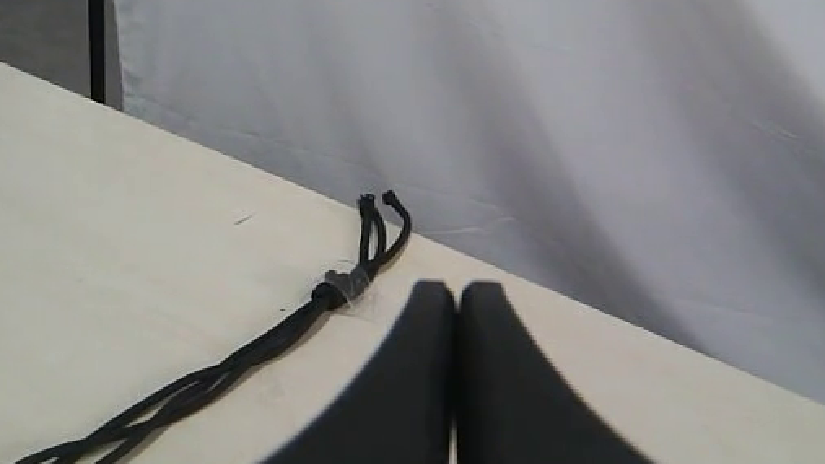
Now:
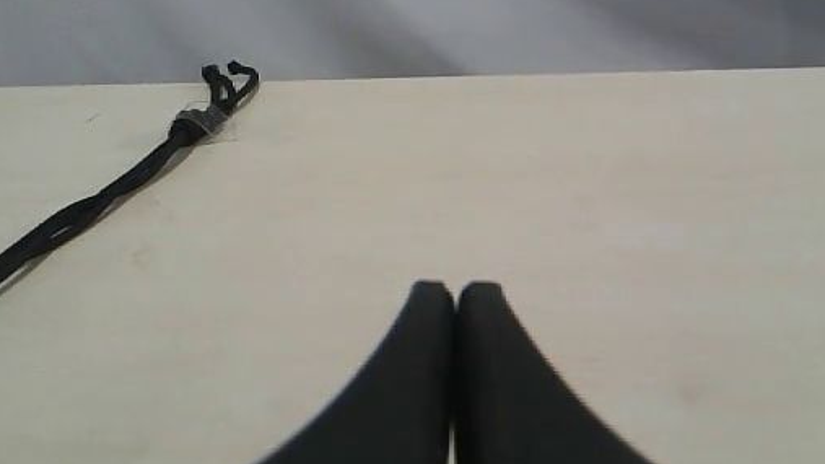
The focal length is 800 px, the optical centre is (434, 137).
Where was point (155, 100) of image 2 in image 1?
[308, 219]
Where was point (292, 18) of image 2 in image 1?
[453, 123]
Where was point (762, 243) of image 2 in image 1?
out of view
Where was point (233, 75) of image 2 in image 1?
[388, 215]
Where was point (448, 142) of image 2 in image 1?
hidden
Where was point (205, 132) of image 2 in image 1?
[346, 301]
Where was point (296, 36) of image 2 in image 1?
[451, 140]
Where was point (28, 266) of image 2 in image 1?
[144, 439]
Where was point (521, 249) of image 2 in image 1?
out of view
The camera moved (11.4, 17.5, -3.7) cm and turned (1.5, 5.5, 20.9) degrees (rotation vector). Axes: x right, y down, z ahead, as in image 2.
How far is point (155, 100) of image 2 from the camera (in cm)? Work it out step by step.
Same point in image 1: (308, 219)
Lens distortion: small
Corrected for the turn = (308, 219) rotated by (-1.5, -5.5, -20.9) degrees = (272, 296)
Shift in y = 296 - 100 = 196 px
Pixels from centre = 296 - 137 = 159 px
Depth = (focal length × move down - pixels from centre × move ahead) / shift = (800 × 17.5 - 159 × (-3.7)) / 196 = (14000 - (-588.3)) / 196 = 14588.3 / 196 = 74.4 cm
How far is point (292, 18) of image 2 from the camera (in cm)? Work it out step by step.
Same point in image 1: (453, 123)
Lens distortion: small
Corrected for the turn = (453, 123) rotated by (-1.5, -5.5, -20.9) degrees = (375, 152)
Shift in y = 152 - 18 = 134 px
Pixels from centre = 152 - 137 = 15 px
Depth = (focal length × move down - pixels from centre × move ahead) / shift = (800 × 17.5 - 15 × (-3.7)) / 134 = (14000 - (-55.5)) / 134 = 14055.5 / 134 = 104.9 cm
